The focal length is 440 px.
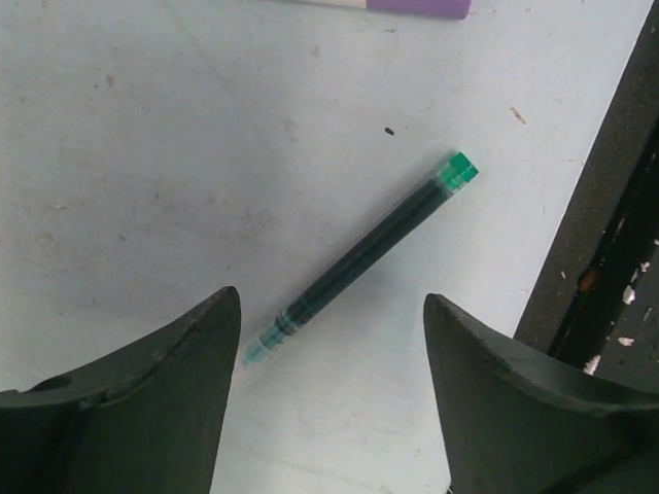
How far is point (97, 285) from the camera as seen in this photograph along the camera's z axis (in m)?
0.191

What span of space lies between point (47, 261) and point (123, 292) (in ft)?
0.119

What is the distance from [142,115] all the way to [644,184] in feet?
0.574

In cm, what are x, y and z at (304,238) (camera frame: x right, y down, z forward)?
(-0.9, -0.3, 16.7)

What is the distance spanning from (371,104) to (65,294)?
156 millimetres

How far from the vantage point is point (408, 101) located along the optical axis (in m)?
0.145

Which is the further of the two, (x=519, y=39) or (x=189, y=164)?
(x=189, y=164)

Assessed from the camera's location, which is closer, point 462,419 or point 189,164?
point 462,419

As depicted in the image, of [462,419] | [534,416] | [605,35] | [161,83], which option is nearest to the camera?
[534,416]

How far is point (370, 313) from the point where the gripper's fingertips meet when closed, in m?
0.029

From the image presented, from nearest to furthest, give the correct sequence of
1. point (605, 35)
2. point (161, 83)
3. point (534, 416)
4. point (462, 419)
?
point (534, 416)
point (462, 419)
point (605, 35)
point (161, 83)

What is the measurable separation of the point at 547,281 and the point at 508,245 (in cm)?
2.1

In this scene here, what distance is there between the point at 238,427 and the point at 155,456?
5.11 inches

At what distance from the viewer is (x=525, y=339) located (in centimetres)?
16.7

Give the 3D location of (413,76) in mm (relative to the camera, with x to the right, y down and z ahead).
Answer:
(27, -55, 142)

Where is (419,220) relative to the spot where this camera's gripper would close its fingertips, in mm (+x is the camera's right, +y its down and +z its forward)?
(31, -27, 4)

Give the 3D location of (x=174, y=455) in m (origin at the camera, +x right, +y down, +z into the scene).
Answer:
(-0.032, 0.043, 0.091)

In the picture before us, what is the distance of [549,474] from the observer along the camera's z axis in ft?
0.209

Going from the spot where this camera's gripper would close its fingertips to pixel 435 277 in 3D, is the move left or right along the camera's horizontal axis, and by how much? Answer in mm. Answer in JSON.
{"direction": "right", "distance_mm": 39}

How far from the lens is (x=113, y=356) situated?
9.3cm

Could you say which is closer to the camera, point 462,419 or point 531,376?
point 531,376

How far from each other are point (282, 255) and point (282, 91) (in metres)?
0.060

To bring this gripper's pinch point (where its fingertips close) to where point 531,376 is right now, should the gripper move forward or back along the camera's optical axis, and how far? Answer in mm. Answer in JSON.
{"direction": "back", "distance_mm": 73}

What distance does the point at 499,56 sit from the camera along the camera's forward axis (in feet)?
0.447

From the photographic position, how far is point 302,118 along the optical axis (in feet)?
0.502

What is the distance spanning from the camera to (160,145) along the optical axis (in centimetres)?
16.6

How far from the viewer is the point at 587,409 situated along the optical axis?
0.171 ft
